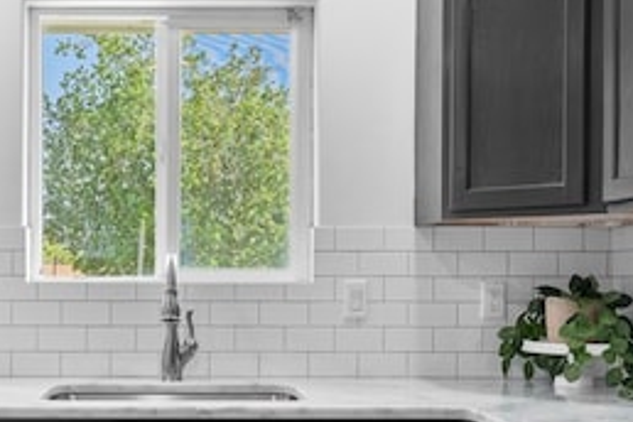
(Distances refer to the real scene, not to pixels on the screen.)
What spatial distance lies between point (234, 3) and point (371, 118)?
0.57 meters

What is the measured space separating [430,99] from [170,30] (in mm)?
868

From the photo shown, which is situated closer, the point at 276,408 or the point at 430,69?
the point at 276,408

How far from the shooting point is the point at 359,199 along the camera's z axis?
3.34m

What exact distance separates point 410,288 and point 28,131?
1318mm

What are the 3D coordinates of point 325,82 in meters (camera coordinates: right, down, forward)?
(0.02, -0.40, 3.33)

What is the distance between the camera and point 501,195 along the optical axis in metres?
2.89

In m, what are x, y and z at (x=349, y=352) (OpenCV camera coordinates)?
(0.10, 0.45, 3.29)

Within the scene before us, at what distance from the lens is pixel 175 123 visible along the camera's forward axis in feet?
11.1

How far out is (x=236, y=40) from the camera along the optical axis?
135 inches

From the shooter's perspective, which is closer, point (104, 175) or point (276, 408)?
point (276, 408)

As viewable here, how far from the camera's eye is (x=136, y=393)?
10.1 feet

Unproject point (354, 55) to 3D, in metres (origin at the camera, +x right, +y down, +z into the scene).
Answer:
(0.11, -0.49, 3.35)

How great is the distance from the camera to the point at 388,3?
3.37m

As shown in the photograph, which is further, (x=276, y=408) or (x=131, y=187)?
(x=131, y=187)

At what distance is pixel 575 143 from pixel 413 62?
0.78 m

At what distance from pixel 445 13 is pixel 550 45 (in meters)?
0.37

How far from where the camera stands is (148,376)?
10.4ft

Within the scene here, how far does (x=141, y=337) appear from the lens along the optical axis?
10.5 ft

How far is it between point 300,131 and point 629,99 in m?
1.21

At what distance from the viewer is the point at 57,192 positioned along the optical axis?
3322mm
